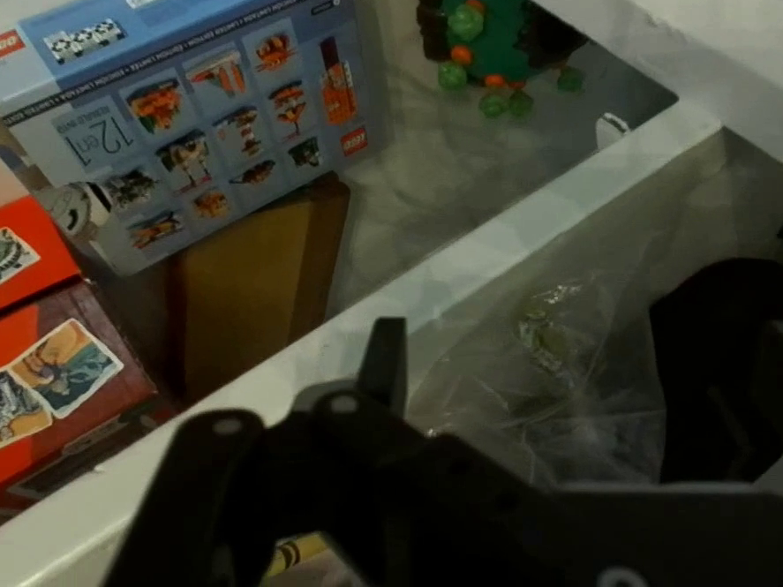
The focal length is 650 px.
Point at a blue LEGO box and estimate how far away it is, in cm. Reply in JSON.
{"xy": [223, 120], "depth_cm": 36.9}
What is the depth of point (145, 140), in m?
0.347
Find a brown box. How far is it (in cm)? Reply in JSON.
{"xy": [258, 278], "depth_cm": 52.0}
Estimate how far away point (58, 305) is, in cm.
35.4
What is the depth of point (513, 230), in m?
0.223
